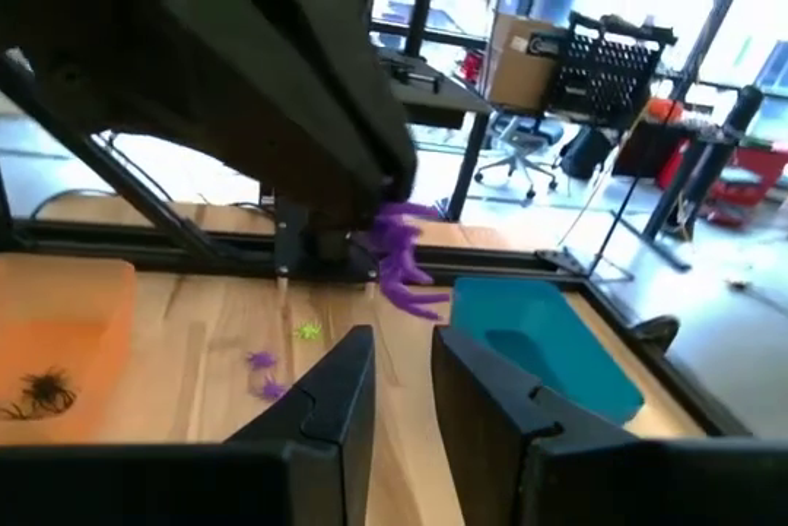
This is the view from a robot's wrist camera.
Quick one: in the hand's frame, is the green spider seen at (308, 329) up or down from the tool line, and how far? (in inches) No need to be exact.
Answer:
8 down
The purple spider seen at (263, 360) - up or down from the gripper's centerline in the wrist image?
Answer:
down
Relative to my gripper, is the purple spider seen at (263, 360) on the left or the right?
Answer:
left
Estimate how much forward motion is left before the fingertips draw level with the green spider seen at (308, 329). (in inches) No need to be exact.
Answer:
14
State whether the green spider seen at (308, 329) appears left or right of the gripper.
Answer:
left
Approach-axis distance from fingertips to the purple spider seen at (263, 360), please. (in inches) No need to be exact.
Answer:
12
